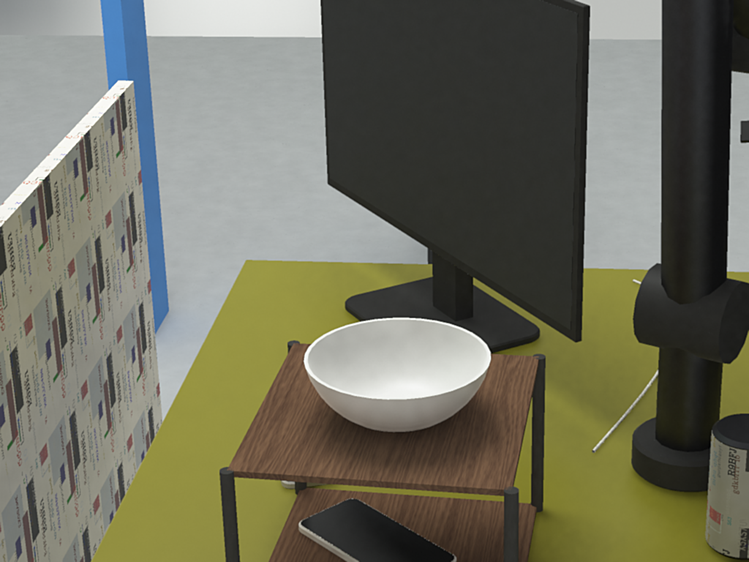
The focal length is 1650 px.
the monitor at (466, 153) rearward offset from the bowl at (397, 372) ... 37 cm
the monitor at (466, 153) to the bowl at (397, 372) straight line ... 45 cm
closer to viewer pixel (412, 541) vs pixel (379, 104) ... Pixel (412, 541)
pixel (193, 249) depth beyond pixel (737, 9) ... 268 cm
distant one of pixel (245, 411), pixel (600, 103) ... Pixel (600, 103)
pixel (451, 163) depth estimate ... 191 cm
